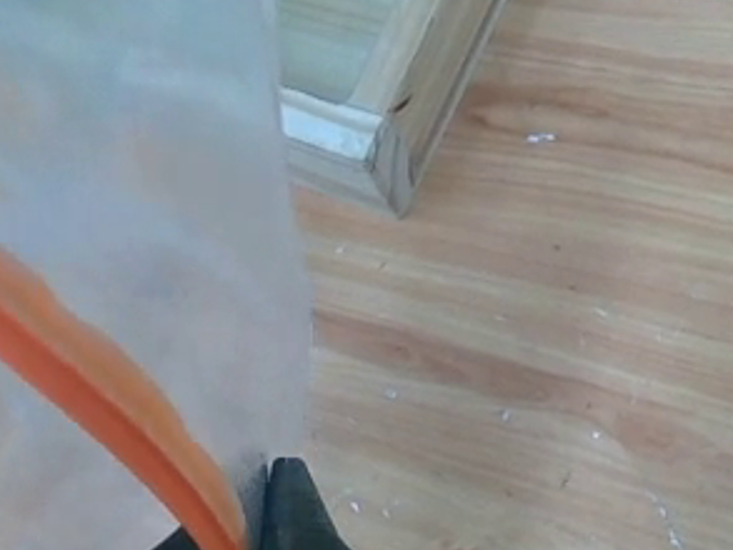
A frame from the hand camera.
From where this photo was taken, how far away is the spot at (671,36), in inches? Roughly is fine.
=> 14
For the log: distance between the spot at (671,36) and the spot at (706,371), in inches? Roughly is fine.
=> 5
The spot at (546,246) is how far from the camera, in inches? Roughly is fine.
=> 13
